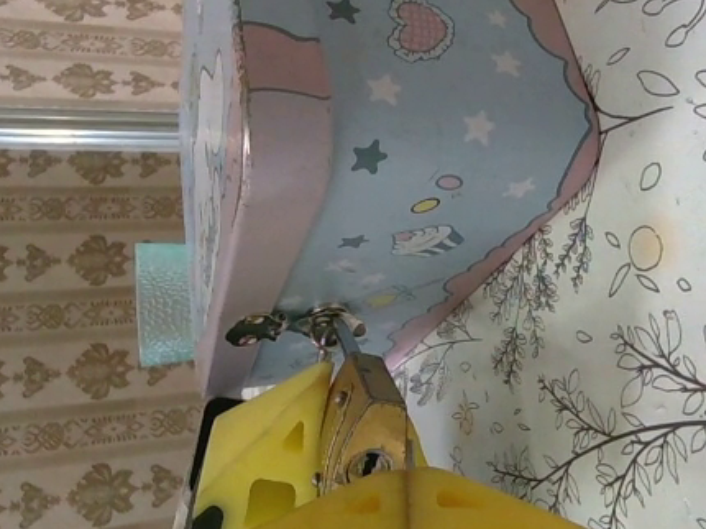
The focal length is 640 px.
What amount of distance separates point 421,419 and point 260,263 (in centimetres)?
11.5

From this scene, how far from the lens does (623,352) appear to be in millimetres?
128

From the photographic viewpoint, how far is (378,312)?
19.3 cm

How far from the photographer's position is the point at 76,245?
0.835 m

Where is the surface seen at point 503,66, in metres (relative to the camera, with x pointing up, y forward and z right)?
(0.040, 0.129, 0.031)

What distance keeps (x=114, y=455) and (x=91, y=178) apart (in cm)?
35.9

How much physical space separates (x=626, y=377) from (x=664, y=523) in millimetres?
28

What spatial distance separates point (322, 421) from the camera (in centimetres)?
13.7

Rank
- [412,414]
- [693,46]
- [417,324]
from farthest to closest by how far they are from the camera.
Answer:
[412,414], [417,324], [693,46]

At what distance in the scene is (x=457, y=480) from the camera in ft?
0.279

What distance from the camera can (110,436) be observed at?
77.0 cm

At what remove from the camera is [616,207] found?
12.8cm

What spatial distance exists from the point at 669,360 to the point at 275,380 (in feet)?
0.488

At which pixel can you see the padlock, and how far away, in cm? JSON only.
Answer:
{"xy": [362, 432], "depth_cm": 11.7}

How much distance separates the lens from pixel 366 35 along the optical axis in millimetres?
122

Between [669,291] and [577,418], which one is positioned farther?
[577,418]

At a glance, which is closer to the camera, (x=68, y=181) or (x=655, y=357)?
(x=655, y=357)

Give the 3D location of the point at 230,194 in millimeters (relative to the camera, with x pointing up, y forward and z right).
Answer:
(14, 129, -24)
